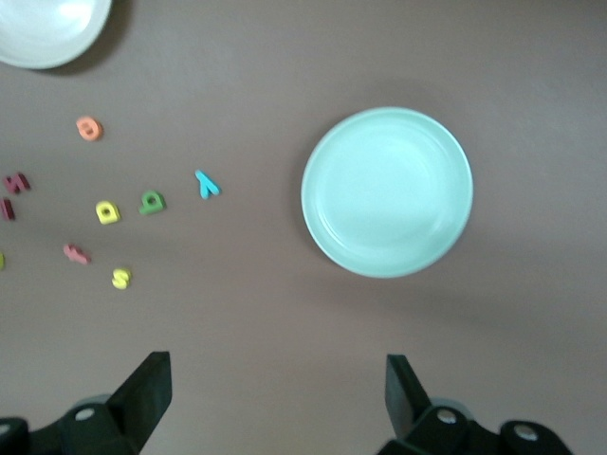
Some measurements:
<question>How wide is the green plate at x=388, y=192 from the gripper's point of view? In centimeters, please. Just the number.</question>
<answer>20.1</answer>
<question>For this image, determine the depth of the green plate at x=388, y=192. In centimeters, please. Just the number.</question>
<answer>44.7</answer>
